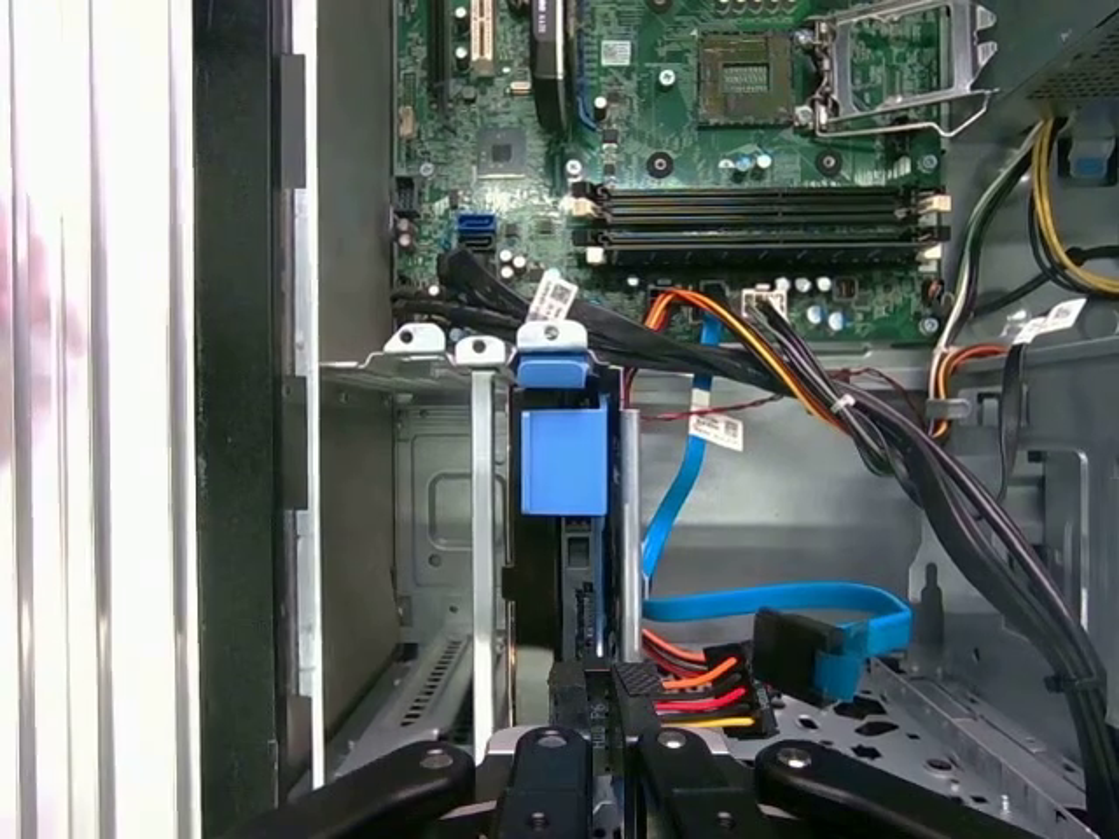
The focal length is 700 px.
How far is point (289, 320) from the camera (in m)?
0.163
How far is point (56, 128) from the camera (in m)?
0.342
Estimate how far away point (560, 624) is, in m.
0.177
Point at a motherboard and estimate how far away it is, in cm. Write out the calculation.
Location: (626, 147)
Opposite edges: (396, 172), (941, 172)
Apparent span = 941 − 396 = 545 px
Real span ≈ 24.4 cm
Distance = focal length × real span / apparent span = 700 × 24.4 / 545 = 31.3 cm
